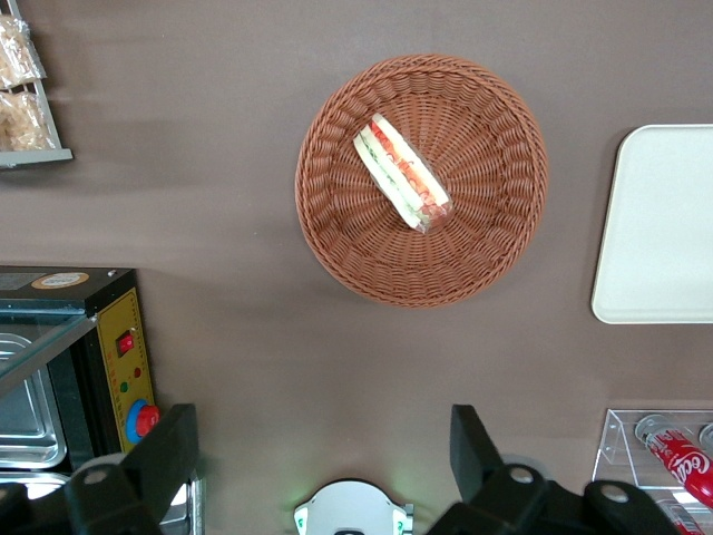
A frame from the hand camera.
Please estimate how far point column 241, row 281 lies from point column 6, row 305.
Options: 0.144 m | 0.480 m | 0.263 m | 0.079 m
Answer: 0.263 m
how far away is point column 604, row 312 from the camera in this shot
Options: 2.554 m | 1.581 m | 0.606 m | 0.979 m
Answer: 0.606 m
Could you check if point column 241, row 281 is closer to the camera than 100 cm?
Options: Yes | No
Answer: Yes
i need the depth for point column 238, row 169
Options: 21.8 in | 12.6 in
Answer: 21.8 in
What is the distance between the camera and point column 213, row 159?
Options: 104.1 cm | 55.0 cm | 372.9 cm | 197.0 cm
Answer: 55.0 cm
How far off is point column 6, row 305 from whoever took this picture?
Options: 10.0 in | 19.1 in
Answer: 19.1 in
